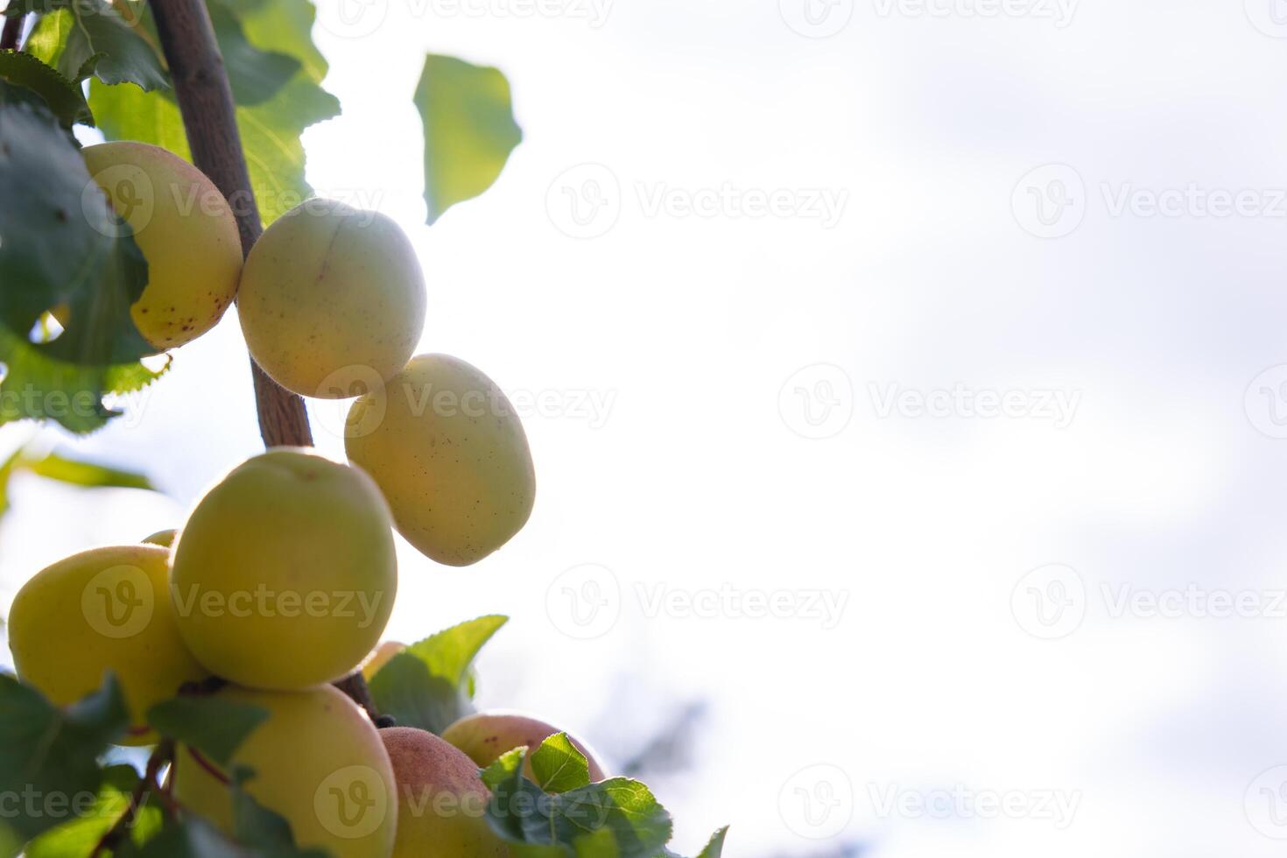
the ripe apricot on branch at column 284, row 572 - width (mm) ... 44
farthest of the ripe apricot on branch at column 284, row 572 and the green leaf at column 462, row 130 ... green leaf
